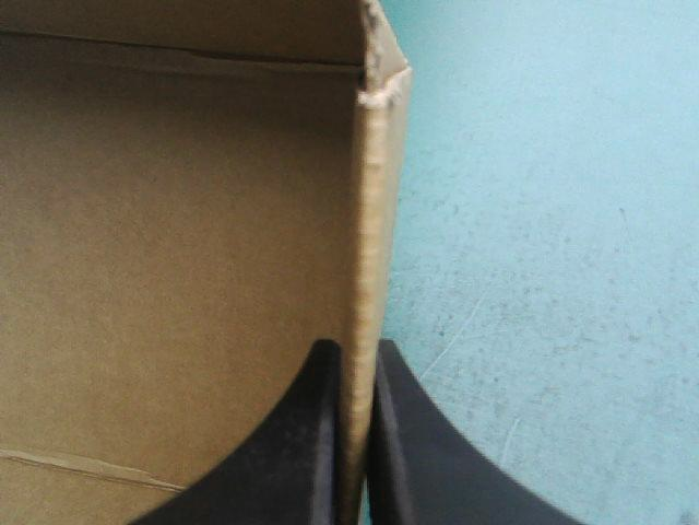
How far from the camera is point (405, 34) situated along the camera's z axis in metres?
0.361

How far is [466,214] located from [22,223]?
203 mm

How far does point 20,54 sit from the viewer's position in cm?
18.7

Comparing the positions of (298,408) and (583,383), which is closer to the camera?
(298,408)

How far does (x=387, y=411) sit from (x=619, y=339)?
0.664ft

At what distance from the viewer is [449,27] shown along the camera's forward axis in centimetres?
36.1

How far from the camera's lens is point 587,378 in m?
0.243

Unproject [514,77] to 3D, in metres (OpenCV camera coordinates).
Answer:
(0.103, -0.099, 0.335)

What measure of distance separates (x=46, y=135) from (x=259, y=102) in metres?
0.076

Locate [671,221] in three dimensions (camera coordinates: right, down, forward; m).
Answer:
(0.165, -0.009, 0.279)

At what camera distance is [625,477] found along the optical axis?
223 millimetres

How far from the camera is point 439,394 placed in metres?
0.244

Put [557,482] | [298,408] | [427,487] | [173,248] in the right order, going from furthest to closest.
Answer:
1. [557,482]
2. [173,248]
3. [298,408]
4. [427,487]

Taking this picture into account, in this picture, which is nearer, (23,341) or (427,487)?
(427,487)

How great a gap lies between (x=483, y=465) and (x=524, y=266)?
0.692 feet

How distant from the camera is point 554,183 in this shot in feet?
0.968

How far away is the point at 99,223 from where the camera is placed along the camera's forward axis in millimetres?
190

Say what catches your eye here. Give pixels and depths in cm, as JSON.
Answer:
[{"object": "teal-green cover", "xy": [547, 275], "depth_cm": 26.9}]
